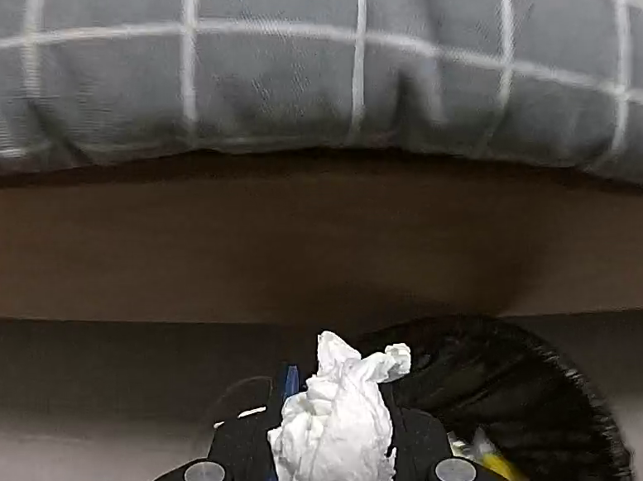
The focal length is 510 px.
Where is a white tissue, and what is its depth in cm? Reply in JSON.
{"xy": [333, 453], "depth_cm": 8.3}
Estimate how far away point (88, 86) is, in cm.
12.9
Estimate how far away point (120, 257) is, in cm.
24.8
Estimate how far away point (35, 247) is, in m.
0.233
